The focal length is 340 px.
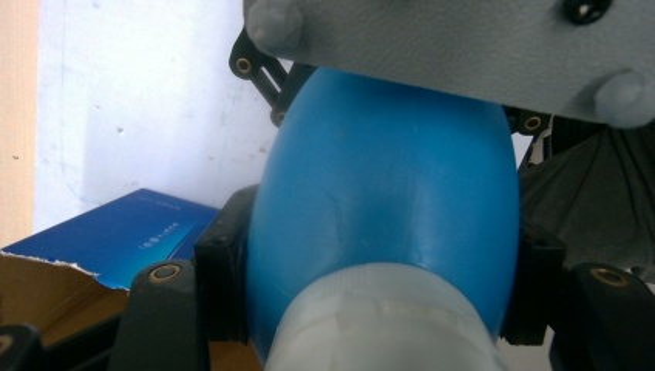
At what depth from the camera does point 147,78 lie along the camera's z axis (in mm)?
340

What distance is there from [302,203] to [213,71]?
0.308 metres

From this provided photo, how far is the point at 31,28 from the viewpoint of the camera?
344 millimetres

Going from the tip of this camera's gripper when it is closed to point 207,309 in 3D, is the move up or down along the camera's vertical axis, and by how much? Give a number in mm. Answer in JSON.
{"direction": "down", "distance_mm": 22}

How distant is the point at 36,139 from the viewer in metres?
0.364

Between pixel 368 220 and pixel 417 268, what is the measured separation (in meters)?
0.013

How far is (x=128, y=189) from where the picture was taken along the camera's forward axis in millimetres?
375

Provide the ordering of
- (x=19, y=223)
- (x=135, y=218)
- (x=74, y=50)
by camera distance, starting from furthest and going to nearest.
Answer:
(x=19, y=223) → (x=74, y=50) → (x=135, y=218)

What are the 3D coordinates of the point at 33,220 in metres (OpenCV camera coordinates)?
(-0.344, 0.041, 0.389)

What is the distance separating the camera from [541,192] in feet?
1.528

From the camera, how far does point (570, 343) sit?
6.7 cm

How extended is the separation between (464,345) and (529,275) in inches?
1.52

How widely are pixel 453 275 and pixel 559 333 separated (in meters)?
0.030

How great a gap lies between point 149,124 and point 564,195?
53.0cm

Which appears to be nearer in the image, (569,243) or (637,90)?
(637,90)

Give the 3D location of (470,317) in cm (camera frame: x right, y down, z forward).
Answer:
(2.3, 2.2, 5.4)

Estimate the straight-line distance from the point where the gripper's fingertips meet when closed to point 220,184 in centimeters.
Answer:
28.4

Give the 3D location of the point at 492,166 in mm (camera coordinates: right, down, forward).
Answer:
(36, -4, 72)

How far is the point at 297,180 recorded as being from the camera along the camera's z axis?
7.3 cm

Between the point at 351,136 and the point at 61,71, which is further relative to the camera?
the point at 61,71

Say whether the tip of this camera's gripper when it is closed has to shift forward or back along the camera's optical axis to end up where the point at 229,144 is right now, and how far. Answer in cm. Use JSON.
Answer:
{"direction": "forward", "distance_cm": 24.2}

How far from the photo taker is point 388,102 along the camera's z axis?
0.071m

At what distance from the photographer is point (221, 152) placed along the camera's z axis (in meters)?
0.357

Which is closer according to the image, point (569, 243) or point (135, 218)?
point (135, 218)

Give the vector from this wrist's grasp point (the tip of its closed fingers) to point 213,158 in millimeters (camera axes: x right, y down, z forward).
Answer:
(-131, -36, 246)

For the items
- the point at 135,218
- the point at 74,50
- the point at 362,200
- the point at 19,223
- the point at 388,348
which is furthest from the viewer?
the point at 19,223
